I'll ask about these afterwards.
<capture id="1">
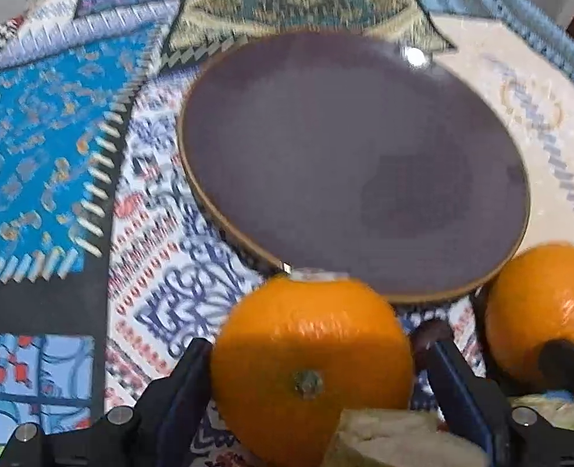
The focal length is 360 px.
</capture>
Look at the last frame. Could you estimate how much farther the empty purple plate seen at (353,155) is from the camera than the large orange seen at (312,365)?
roughly 3.7 inches
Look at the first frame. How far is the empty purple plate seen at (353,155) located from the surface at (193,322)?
roughly 4.5 inches
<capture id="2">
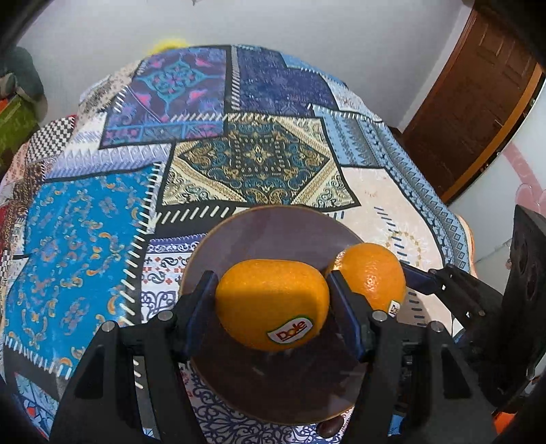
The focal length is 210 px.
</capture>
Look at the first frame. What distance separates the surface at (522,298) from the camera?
roughly 4.5 inches
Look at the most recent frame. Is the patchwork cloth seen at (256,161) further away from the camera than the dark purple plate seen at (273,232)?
yep
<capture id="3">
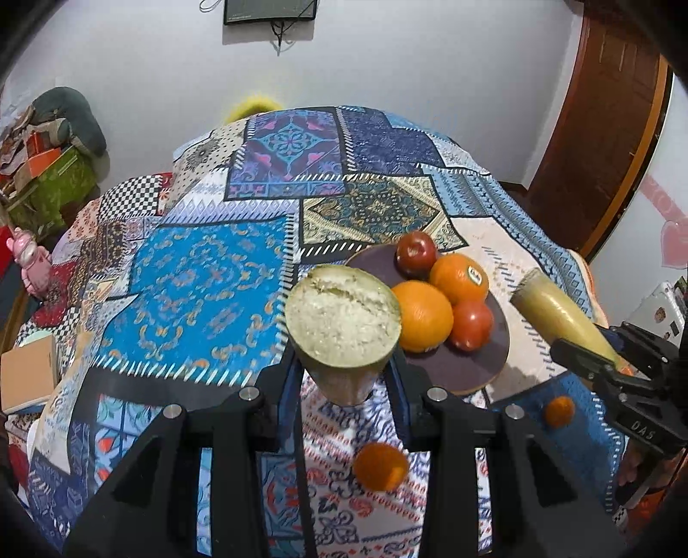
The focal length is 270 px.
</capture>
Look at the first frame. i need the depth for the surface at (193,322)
roughly 5.3 inches
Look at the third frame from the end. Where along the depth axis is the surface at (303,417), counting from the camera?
roughly 3.3 inches
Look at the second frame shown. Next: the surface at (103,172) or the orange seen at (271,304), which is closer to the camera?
the orange seen at (271,304)
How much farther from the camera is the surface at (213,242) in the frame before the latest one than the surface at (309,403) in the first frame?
3.0 inches
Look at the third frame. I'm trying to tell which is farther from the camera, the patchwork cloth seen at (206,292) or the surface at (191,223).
the surface at (191,223)
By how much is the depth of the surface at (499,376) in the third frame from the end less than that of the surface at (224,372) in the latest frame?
2.4 inches
